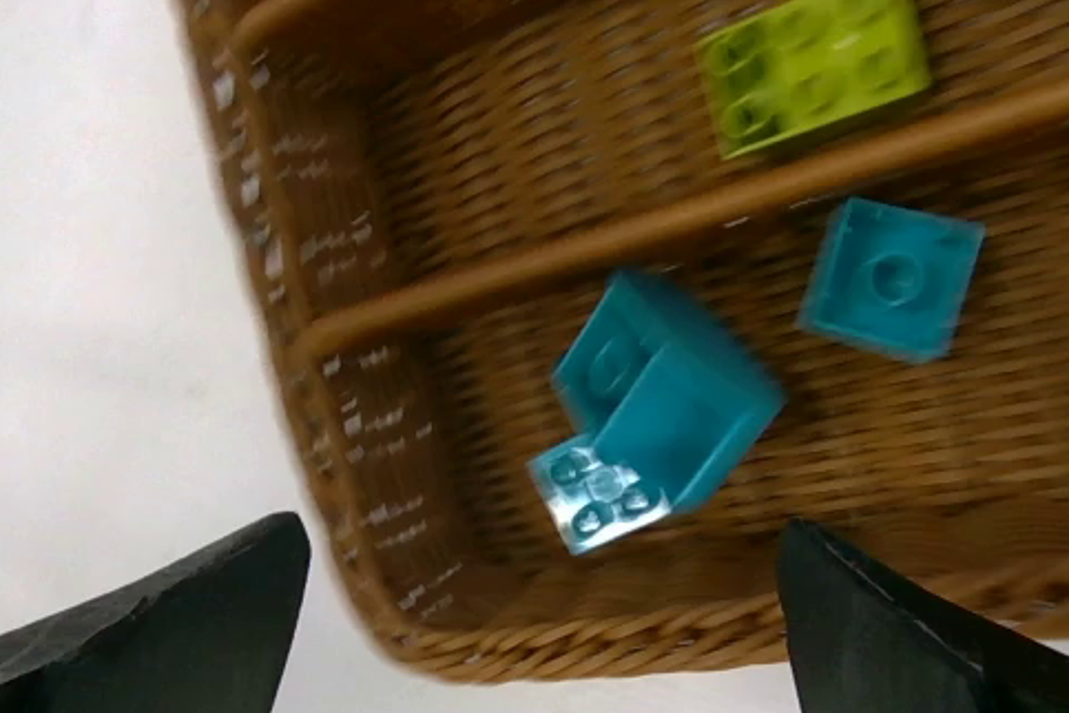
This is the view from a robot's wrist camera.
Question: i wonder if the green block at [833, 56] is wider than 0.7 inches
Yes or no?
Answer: Yes.

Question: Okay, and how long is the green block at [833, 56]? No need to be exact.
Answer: 2 inches.

